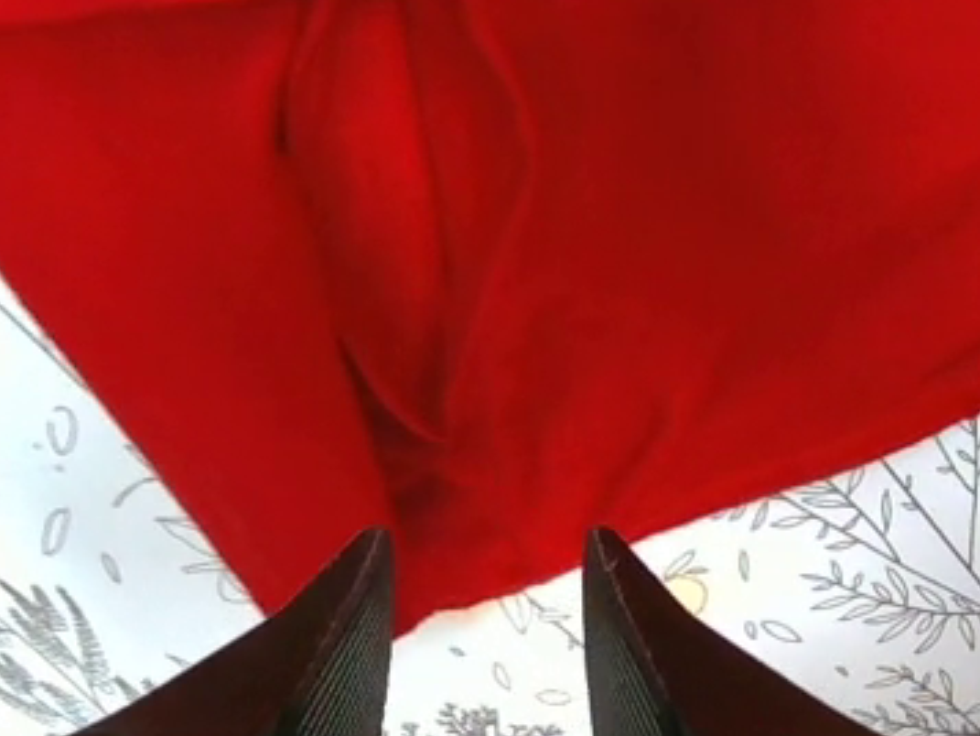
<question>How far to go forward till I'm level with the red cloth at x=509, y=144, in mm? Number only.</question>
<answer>65</answer>
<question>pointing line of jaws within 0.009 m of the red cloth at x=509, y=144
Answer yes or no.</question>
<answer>no</answer>
